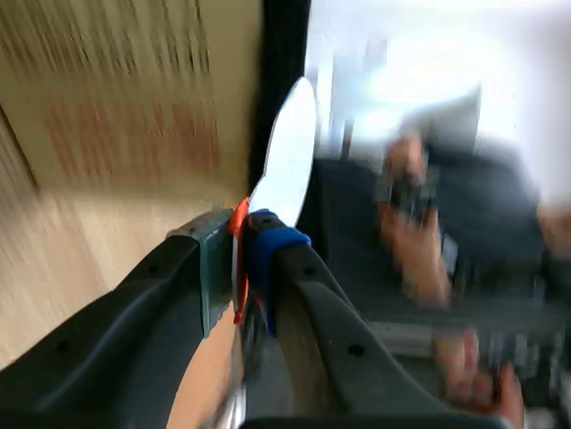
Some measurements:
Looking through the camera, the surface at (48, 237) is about 0.19 m away.
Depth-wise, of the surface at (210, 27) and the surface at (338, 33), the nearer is the surface at (210, 27).
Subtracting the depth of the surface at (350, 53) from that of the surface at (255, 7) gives -2.37 m.
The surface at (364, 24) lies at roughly 2.43 m from the camera.
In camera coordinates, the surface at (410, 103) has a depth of 2.69 m.
